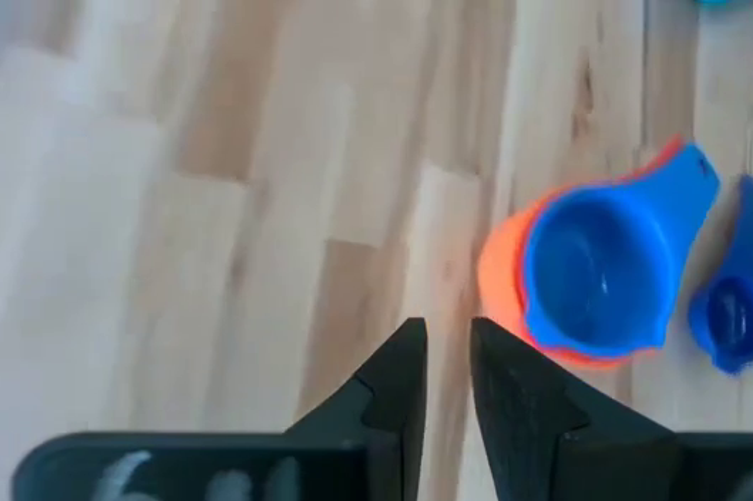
the blue cup at (599, 271) lateral offset from jaws (cm; use signs: + is right): 8.7
the blue cup at (599, 271) forward offset from the jaw tips along the approach axis (cm): 12.4
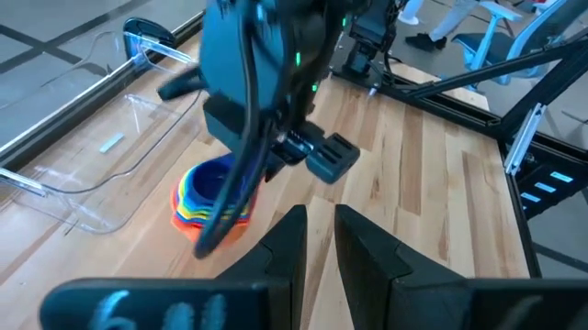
the basket at (111, 170) lateral offset from jaws (cm; positive means right): -26.3
the basket at (111, 170) forward offset from the jaw tips along the approach axis (cm): 28.1
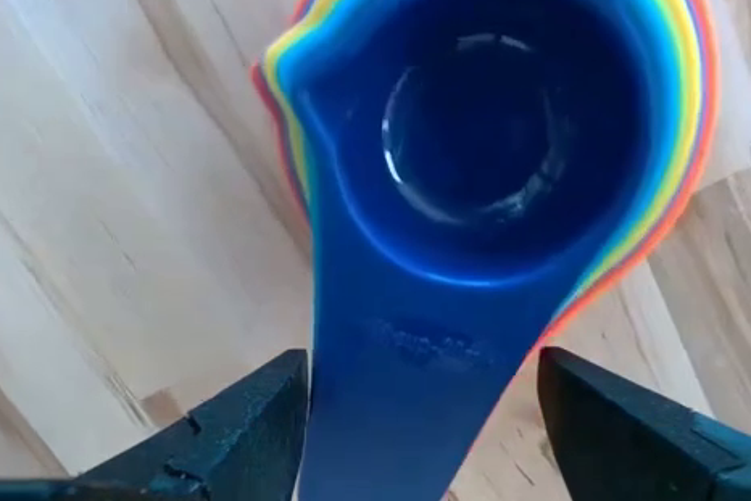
the blue cup at (490, 158) lateral offset from jaws (cm; use signs: + is right): 1.1
the blue cup at (490, 158) forward offset from the jaw tips along the approach axis (cm): 0.9
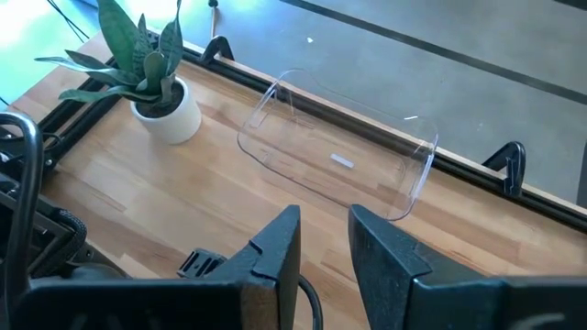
the basket at (303, 160) lateral offset from jaws (cm; positive means right): -0.5
the basket at (303, 160) forward offset from the jaw tips along the approach axis (cm): 39.5
